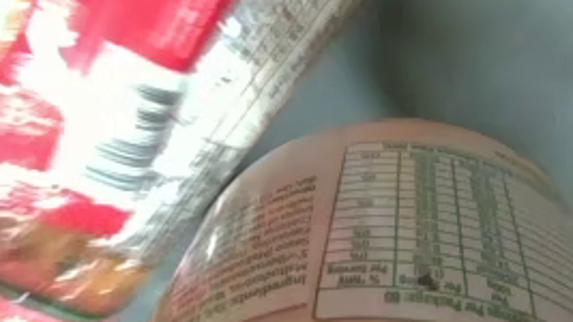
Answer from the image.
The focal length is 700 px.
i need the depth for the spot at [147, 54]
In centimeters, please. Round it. 13 cm
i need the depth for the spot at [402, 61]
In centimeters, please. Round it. 16 cm
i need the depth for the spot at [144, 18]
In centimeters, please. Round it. 13 cm
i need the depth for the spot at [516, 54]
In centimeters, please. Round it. 16 cm
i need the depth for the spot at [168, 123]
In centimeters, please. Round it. 14 cm
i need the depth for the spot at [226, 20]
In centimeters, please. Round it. 13 cm
